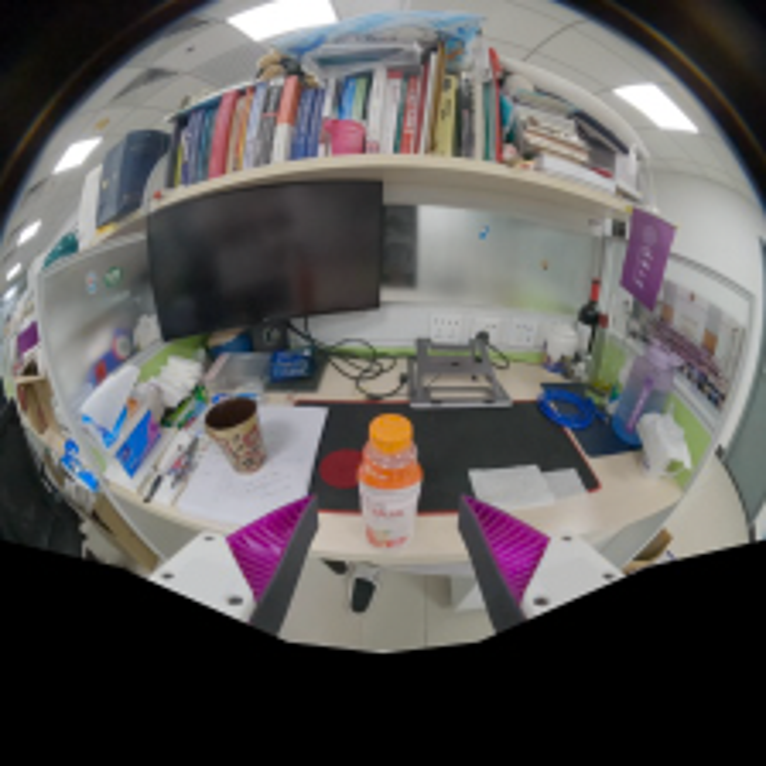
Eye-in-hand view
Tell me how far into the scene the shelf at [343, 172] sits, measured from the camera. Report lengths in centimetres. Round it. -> 47 centimetres
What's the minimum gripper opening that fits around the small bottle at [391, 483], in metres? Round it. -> 0.06 metres
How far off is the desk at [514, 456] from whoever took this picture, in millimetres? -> 494 millimetres
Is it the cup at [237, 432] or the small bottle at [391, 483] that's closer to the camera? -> the small bottle
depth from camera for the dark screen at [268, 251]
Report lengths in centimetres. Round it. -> 57 centimetres
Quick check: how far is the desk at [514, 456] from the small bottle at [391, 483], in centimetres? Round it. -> 32 centimetres
